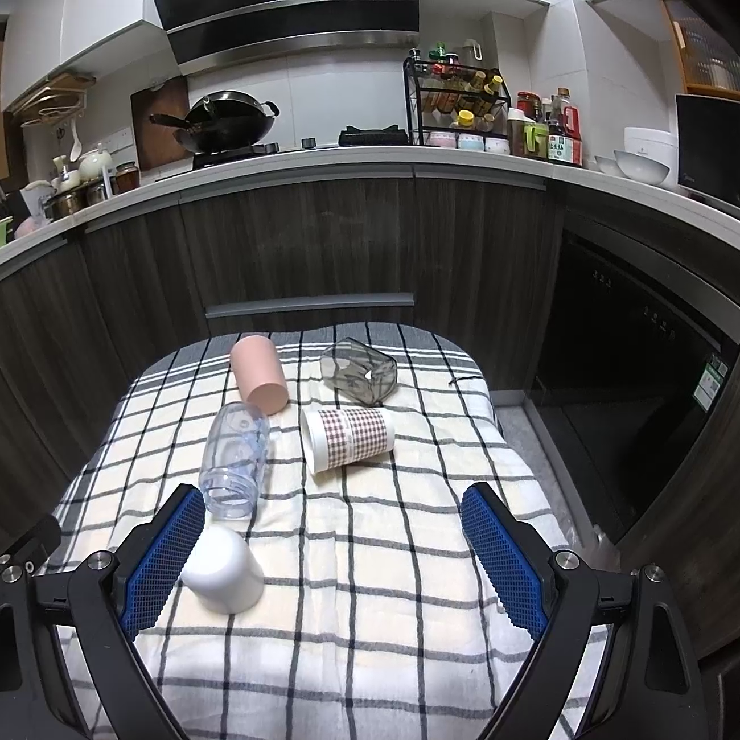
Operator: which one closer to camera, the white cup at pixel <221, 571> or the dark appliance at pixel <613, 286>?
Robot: The white cup.
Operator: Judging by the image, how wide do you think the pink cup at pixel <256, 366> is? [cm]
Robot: Somewhere near 6 centimeters.
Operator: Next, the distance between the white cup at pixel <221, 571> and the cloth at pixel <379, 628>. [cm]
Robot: 14 centimeters
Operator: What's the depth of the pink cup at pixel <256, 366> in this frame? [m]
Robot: Maybe 0.47 meters.
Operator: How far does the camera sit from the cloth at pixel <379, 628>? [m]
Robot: About 0.24 meters.
